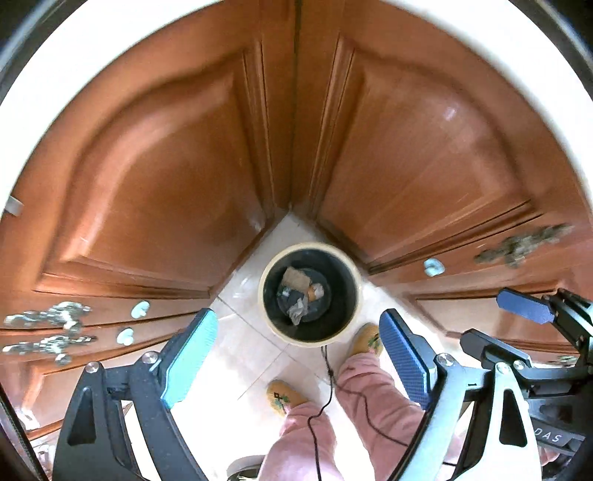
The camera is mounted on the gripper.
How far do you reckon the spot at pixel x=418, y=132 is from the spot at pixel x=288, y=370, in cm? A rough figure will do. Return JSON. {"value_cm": 69}
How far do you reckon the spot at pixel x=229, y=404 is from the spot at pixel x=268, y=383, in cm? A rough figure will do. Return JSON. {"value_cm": 16}
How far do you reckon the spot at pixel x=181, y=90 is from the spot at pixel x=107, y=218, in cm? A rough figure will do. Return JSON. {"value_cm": 12}
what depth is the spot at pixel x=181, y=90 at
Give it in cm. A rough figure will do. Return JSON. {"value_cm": 13}
